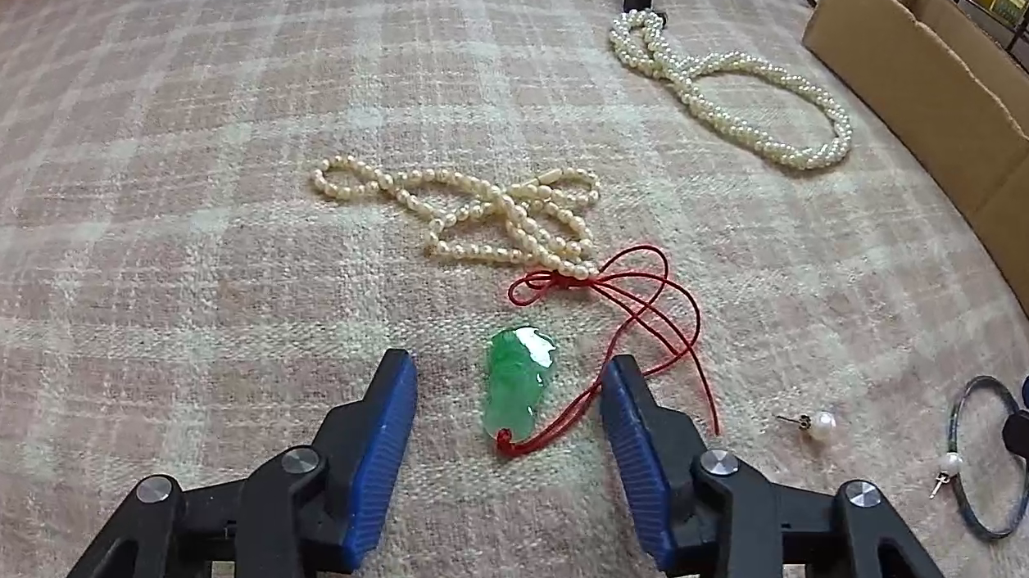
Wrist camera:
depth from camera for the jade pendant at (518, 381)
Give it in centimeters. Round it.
About 12 cm from the camera.

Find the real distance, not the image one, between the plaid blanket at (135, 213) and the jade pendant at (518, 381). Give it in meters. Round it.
About 0.13 m, straight-line.

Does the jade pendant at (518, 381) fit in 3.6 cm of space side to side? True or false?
True

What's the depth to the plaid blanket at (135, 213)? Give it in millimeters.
I'd say 133 mm.

